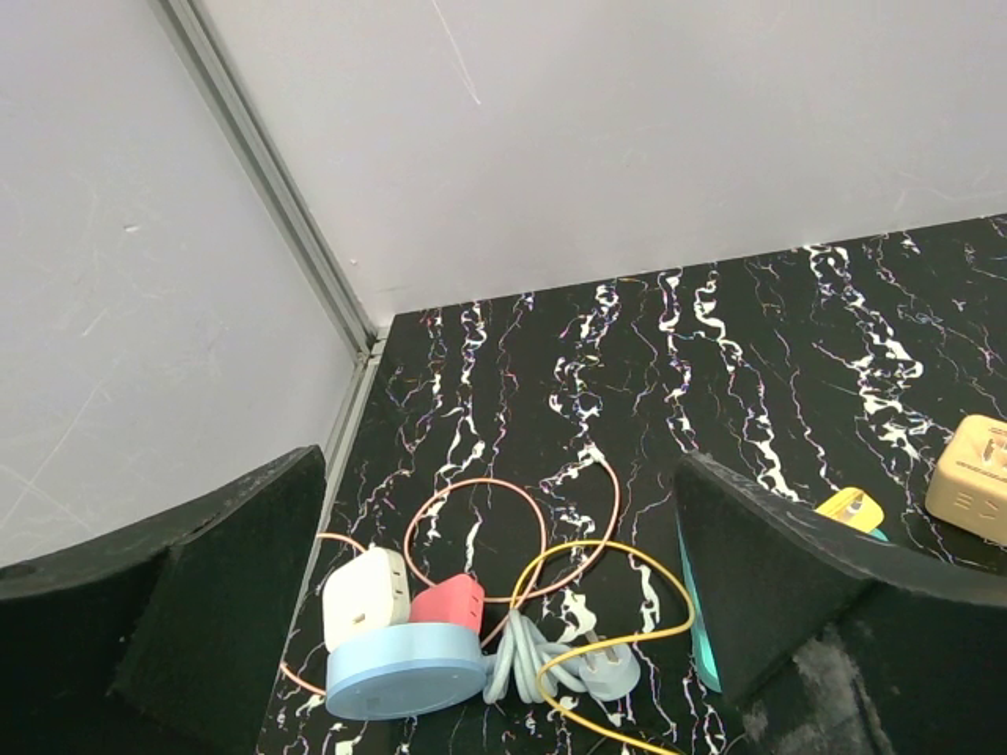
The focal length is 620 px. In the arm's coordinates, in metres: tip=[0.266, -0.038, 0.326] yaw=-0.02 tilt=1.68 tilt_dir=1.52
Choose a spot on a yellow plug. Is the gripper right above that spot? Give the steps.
Yellow plug: pixel (966, 496)
Where the gripper would land: below the image
Offset right in the image ≈ 0.234 m
Offset up in the image ≈ 0.143 m
Image right, in the arm's axes = (cos(yaw), sin(yaw)) = (cos(-0.02), sin(-0.02)) = (1.000, -0.020)
Image up, in the arm's axes = (-sin(yaw), cos(yaw)) = (0.020, 1.000)
Move = offset right * image right + offset up * image up = 0.234 * (1.000, -0.020) + 0.143 * (0.020, 1.000) = (0.237, 0.138) m
Goal = tip + move = (0.266, -0.038) + (0.237, 0.138) = (0.503, 0.100) m
Distance to move = sqrt(0.237^2 + 0.138^2) = 0.274 m
Lined up (within 0.02 m)? 0.274 >= 0.02, so no
